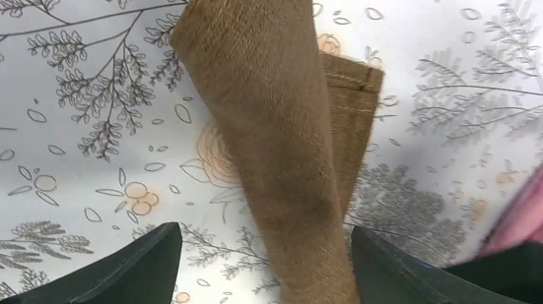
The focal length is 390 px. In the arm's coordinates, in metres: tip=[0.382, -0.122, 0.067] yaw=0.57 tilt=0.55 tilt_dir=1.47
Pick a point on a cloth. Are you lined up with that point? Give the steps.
Cloth: at (478, 31)
Going straight down, the gripper lands at: (230, 182)
Gap right in the image ≈ 0.134 m
Gap up in the image ≈ 0.068 m
Image right, in the arm's axes = (cos(yaw), sin(yaw)) = (cos(0.57), sin(0.57)) = (0.842, 0.540)
Image up, in the arm's axes = (-sin(yaw), cos(yaw)) = (-0.540, 0.842)
Move = gap right × image right + gap up × image up = 0.134 × (0.842, 0.540) + 0.068 × (-0.540, 0.842) = (0.076, 0.130) m
Goal = tip + move = (0.382, -0.122) + (0.076, 0.130) = (0.458, 0.008) m
Distance to move = √(0.076² + 0.130²) = 0.151 m
Lined up (within 0.02 m)? 0.151 ≥ 0.02, so no
